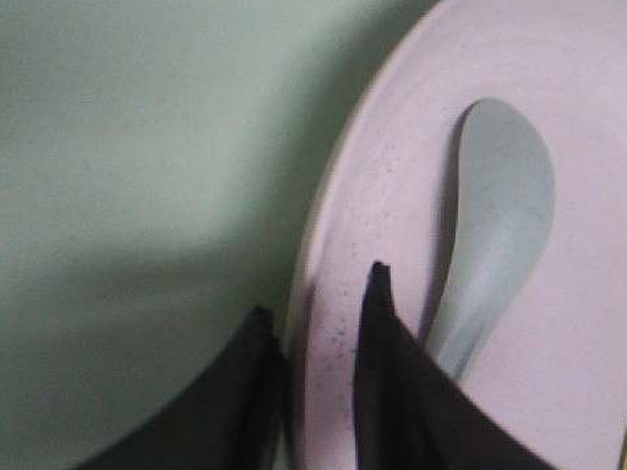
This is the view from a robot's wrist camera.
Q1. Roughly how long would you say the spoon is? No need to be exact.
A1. ~7cm

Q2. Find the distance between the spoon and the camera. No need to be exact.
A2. ~18cm

